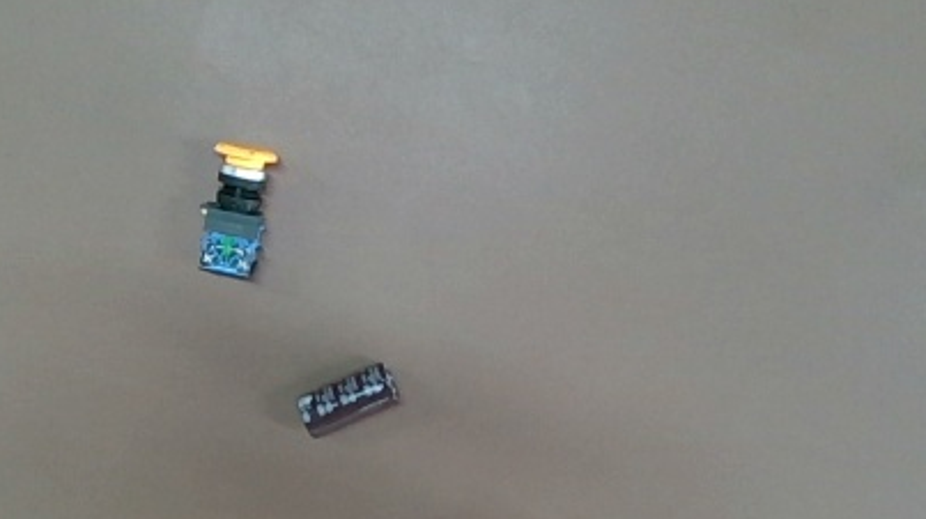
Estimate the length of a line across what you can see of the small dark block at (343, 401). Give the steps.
True size ~ 6.5 cm
Edges: (301, 420), (394, 379)
Size in the image = sqrt((394 - 301)**2 + (420 - 379)**2) = 102 px
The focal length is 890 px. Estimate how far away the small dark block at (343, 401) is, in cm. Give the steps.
Distance = focal length * true size / size in the image = 890 * 6.5 / 102 = 56.7 cm
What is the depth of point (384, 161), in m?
0.567
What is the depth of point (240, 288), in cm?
58.6
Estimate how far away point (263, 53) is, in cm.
55.7
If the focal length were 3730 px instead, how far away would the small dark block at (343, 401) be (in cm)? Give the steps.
Distance = focal length * true size / size in the image = 3730 * 6.5 / 102 = 237.7 cm
